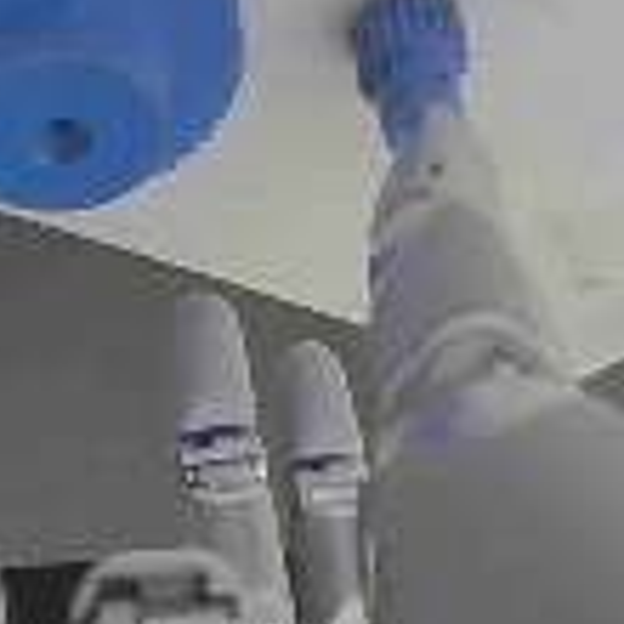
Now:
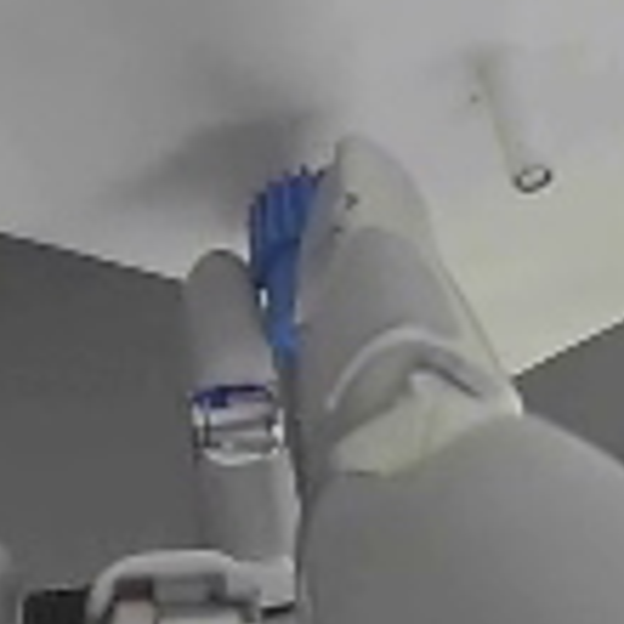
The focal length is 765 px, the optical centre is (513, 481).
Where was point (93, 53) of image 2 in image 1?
[369, 227]
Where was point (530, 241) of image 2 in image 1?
[573, 309]
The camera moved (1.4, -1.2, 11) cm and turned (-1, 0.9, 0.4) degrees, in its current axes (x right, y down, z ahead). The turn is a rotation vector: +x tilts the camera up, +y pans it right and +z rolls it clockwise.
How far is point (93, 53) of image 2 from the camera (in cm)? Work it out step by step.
Same point in image 1: (369, 227)
Lens distortion: too large to triangulate
Depth ≈ 8.8 cm
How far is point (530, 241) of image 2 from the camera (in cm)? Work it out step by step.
Same point in image 1: (573, 309)
Lens distortion: too large to triangulate
Depth ≈ 18.6 cm
